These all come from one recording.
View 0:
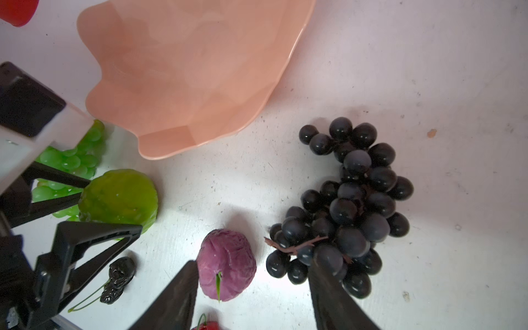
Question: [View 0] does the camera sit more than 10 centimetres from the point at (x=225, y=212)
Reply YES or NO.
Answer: YES

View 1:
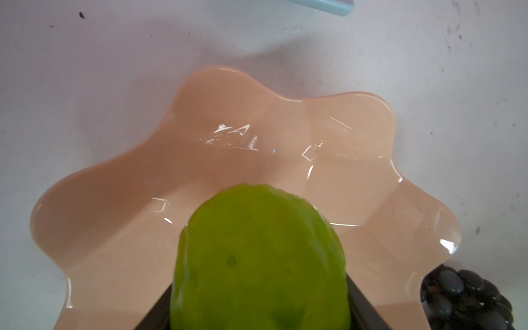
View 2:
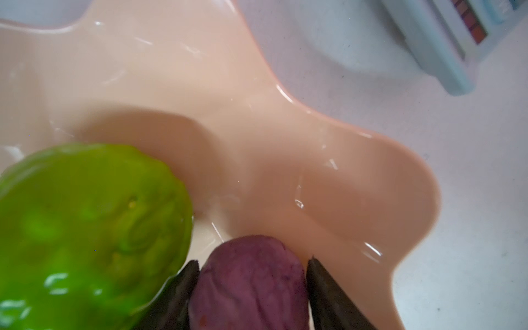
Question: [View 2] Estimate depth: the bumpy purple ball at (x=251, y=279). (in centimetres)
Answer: 7.2 centimetres

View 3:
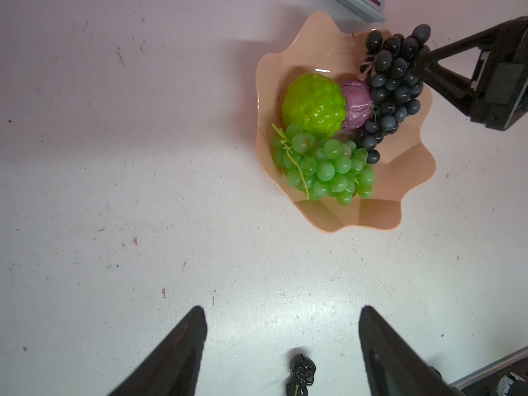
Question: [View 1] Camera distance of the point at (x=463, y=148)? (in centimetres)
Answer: 21.6 centimetres

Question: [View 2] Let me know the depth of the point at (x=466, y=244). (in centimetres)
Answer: 13.1 centimetres

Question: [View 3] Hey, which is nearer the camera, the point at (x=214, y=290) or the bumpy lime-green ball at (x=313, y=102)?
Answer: the bumpy lime-green ball at (x=313, y=102)

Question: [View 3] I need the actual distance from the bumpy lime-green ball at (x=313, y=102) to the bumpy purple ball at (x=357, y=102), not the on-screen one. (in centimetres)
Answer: 7.0 centimetres

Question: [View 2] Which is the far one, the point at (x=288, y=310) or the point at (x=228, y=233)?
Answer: the point at (x=228, y=233)

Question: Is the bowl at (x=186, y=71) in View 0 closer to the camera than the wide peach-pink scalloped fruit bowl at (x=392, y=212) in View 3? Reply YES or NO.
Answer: YES

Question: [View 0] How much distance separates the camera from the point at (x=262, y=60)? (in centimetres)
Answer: 19.2 centimetres

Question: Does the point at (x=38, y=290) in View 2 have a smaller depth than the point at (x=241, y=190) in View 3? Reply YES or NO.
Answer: YES

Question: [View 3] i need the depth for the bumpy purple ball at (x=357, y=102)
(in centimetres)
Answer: 26.8 centimetres

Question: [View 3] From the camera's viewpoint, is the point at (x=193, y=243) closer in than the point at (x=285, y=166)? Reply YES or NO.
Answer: NO

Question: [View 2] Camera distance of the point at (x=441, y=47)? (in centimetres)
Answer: 7.6 centimetres

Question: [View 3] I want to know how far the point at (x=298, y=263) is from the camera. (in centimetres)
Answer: 30.3 centimetres

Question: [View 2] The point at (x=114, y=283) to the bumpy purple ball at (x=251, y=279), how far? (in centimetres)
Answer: 4.9 centimetres

